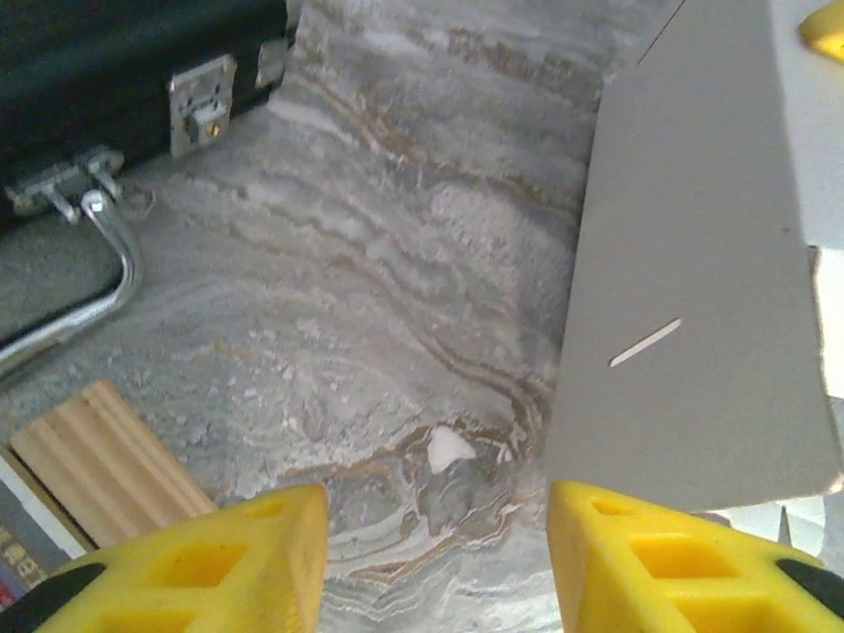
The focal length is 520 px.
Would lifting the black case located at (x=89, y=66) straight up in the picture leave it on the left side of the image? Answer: yes
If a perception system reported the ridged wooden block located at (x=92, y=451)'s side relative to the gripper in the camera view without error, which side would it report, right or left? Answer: left
